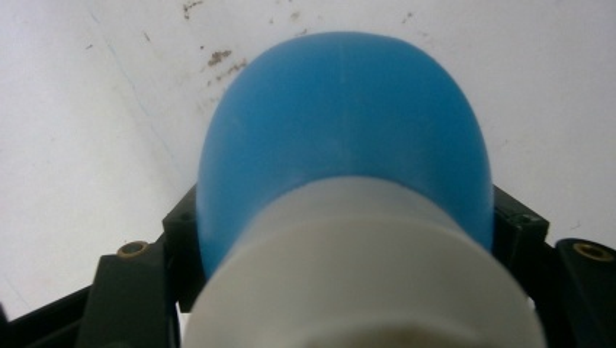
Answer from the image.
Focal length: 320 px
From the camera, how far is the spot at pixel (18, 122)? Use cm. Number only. 21.6
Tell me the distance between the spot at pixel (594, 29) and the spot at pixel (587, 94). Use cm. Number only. 3.7
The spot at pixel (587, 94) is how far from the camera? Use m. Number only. 0.191
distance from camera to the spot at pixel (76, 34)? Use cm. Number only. 19.9
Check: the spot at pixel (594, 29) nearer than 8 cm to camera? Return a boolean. false
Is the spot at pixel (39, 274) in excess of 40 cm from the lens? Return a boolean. false
